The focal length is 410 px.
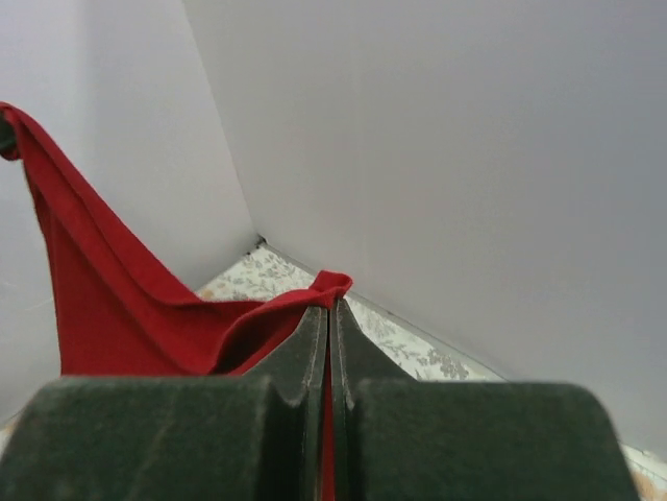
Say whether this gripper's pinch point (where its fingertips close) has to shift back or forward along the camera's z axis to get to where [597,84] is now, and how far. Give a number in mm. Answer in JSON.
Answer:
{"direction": "forward", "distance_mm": 246}

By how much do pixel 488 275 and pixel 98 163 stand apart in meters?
0.705

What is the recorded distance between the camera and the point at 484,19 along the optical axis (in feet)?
1.417

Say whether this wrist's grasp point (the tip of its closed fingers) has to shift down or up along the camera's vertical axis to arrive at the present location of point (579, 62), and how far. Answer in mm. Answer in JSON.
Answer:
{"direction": "up", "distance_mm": 207}

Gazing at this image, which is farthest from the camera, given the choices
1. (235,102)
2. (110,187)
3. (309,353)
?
(235,102)

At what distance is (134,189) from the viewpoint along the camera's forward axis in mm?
811

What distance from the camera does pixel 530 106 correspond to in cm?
45.0

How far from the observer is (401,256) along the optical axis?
737 millimetres

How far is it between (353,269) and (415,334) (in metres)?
0.184

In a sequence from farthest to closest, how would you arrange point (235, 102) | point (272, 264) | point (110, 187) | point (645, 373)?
1. point (272, 264)
2. point (235, 102)
3. point (110, 187)
4. point (645, 373)

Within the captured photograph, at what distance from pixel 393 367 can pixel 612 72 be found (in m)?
0.435

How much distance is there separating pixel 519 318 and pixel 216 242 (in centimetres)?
70.5

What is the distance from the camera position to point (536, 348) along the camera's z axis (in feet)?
2.084

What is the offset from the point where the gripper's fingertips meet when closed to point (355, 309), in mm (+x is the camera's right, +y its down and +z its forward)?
(47, 94, 709)

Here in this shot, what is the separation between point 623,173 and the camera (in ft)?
1.386

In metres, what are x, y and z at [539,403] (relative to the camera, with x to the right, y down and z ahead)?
(0.017, 0.012, 0.033)

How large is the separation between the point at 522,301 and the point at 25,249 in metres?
0.830

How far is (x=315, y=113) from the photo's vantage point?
68.9 cm

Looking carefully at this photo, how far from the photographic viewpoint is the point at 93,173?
742mm

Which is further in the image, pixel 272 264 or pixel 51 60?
pixel 272 264

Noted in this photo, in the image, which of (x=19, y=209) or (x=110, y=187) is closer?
(x=19, y=209)

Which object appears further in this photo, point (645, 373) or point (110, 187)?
point (110, 187)

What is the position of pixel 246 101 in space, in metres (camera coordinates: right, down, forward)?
(-0.171, -0.299, 0.798)

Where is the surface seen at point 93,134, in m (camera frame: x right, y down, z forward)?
(-0.426, -0.214, 0.718)

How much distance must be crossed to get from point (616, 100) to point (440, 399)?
474 millimetres

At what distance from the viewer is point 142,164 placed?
31.59 inches

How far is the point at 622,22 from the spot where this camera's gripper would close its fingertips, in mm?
399
